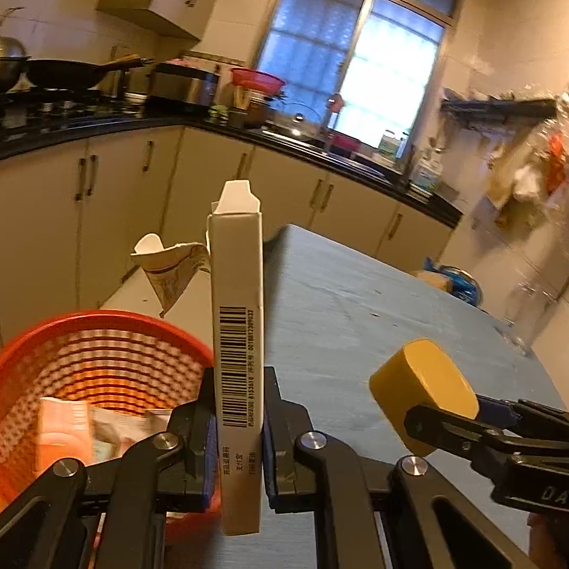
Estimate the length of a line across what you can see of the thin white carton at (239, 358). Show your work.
Real span ≈ 1.3 cm
Edge pixels: (214, 358), (263, 358)
Span in pixels = 263 − 214 = 49 px
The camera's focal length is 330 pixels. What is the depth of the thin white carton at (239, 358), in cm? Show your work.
Distance from the camera = focal length × real span ÷ span in pixels = 330 × 1.3 ÷ 49 = 8.8 cm
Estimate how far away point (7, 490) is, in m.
0.130
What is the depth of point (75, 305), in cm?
108.1
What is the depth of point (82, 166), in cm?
80.3
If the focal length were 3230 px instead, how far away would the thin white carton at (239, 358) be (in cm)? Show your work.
Distance from the camera = focal length × real span ÷ span in pixels = 3230 × 1.3 ÷ 49 = 85.7 cm
